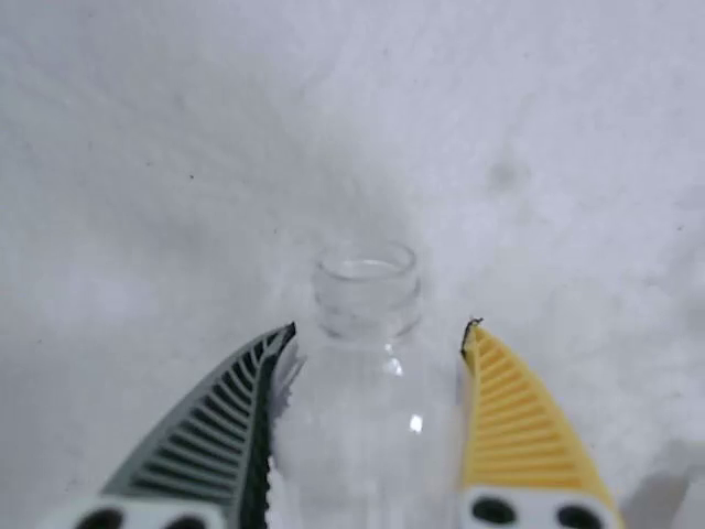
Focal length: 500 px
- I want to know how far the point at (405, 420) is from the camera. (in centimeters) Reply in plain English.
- 14.6 cm or so.
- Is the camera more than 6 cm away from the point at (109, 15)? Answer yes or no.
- yes
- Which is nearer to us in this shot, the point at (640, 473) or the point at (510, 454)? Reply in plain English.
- Going with the point at (510, 454).
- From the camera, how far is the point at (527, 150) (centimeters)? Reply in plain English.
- Close to 14.8 cm.
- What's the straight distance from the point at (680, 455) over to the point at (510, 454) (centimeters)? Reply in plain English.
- It comes to 11.7 cm.
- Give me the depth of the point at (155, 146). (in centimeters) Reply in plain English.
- 14.0 cm from the camera.
